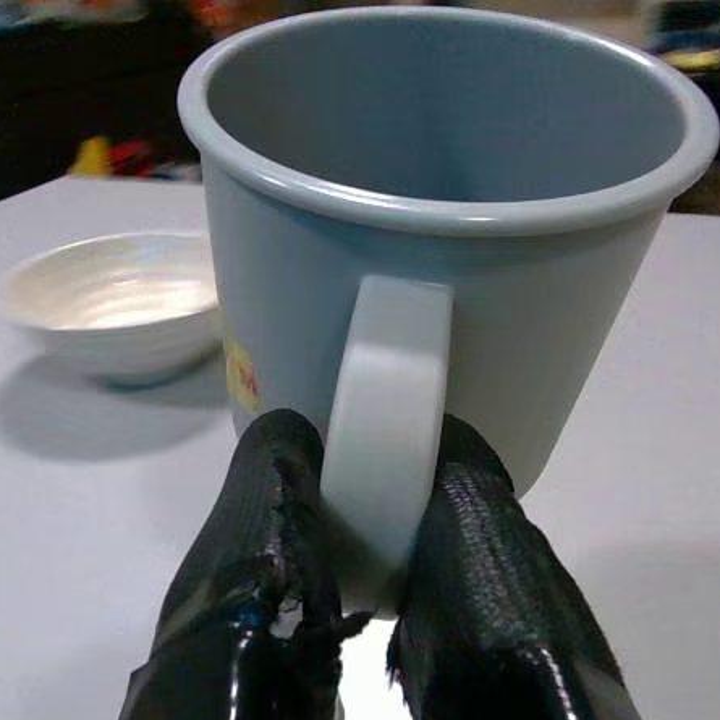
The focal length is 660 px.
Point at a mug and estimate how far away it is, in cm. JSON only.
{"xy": [442, 185], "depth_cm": 15.4}
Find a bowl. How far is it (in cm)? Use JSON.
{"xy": [118, 306], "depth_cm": 43.7}
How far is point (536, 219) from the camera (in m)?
0.08
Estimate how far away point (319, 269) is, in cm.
9.1
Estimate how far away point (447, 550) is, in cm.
6.4
